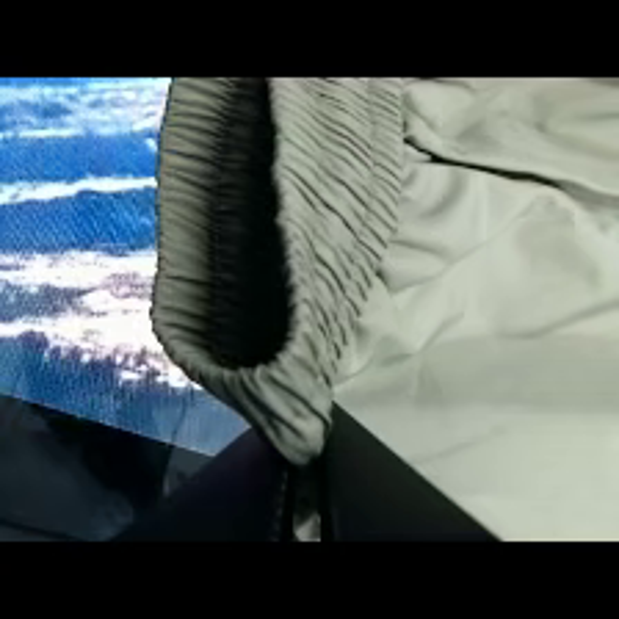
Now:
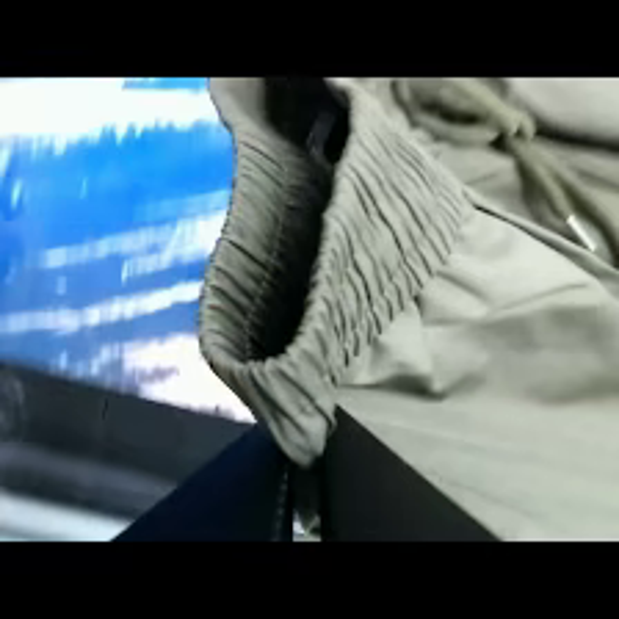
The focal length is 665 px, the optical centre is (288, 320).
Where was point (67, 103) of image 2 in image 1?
out of view
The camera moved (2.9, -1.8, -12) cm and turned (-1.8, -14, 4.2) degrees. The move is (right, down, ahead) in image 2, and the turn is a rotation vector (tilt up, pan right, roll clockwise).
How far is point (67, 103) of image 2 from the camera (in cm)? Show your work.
In image 1: out of view, so can't triangulate
Depth by eye ≈ 30.6 cm
